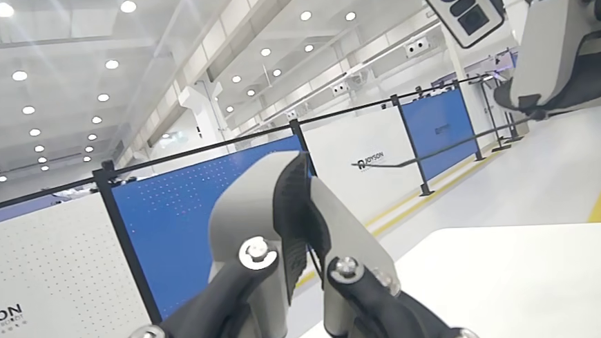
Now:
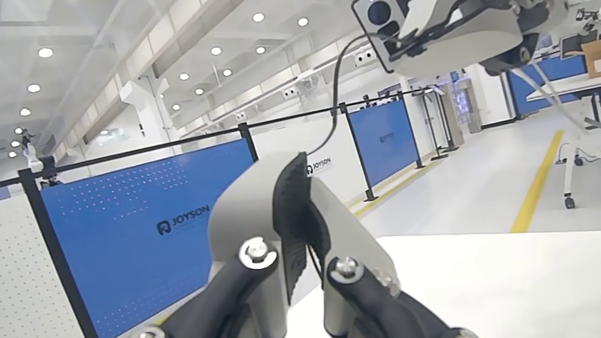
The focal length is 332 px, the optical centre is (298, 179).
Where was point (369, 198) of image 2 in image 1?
[425, 192]
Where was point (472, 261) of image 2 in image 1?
[546, 251]
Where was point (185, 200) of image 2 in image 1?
hidden
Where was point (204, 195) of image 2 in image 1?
hidden
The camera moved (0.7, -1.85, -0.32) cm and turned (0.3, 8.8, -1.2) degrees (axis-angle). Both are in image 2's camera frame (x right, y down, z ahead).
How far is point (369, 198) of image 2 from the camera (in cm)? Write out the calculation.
Match in image 1: (425, 192)
Lens distortion: small
Without the rotation = (425, 192) rotated by (-0.3, -8.8, 1.2) degrees = (369, 195)
Disparity in y = 195 − 198 = -3 px, too small to triangulate
Estimated depth ≈ 372.7 cm
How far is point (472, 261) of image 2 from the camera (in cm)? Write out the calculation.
Match in image 1: (546, 251)
Lens distortion: too large to triangulate
Estimated depth ≈ 58.6 cm
